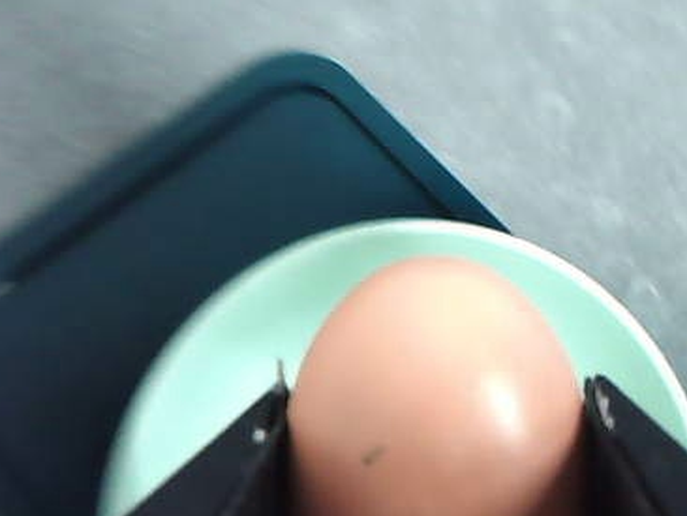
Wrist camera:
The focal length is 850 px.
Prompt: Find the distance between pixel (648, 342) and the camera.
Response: 20.4 centimetres

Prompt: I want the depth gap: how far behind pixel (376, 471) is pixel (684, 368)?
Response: 16.3 centimetres

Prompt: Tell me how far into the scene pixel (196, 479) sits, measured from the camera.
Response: 10.2 centimetres

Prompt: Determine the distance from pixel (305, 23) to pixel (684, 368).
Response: 17.8 centimetres

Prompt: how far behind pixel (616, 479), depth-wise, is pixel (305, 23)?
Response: 20.8 centimetres

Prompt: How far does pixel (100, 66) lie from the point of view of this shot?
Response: 30.5 centimetres

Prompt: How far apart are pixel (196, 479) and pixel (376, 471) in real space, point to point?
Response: 2.1 centimetres

